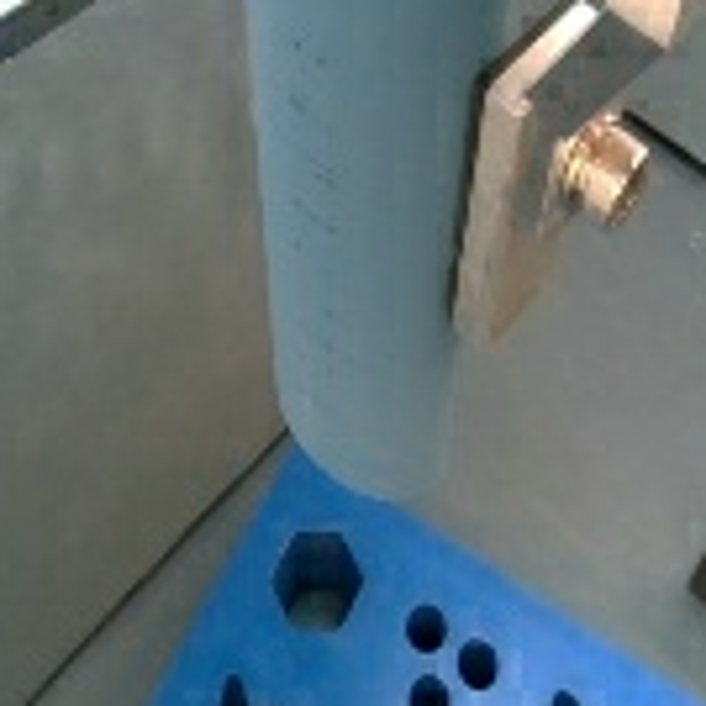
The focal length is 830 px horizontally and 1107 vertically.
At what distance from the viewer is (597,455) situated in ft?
1.600

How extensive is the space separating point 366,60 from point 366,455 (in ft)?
0.240

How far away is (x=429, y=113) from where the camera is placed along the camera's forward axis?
0.116 meters

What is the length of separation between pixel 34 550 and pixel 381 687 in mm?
182

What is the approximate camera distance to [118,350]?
433mm

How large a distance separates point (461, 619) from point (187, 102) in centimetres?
25.1

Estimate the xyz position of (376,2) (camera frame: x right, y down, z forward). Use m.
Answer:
(0.003, -0.033, 0.104)

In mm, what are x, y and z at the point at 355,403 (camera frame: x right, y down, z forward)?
(0, 7, 157)

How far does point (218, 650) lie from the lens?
378 millimetres

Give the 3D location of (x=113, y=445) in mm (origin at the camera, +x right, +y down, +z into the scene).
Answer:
(-126, 36, 432)

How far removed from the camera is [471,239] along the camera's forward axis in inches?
5.07

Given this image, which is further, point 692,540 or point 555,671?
point 692,540

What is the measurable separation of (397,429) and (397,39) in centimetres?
6.9

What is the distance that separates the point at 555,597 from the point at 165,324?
238mm

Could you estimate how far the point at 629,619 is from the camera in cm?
43.9

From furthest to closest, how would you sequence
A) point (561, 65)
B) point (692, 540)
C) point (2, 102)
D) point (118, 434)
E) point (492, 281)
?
1. point (692, 540)
2. point (118, 434)
3. point (2, 102)
4. point (492, 281)
5. point (561, 65)

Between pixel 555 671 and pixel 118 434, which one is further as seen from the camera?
pixel 118 434

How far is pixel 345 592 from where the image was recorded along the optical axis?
1.422 ft

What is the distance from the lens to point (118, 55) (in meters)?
0.432

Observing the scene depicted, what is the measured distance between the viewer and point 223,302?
46.6 cm

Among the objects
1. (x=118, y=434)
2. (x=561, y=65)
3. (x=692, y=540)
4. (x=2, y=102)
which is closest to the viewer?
(x=561, y=65)

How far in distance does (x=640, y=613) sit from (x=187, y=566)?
24.5 cm

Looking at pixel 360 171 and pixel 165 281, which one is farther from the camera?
pixel 165 281
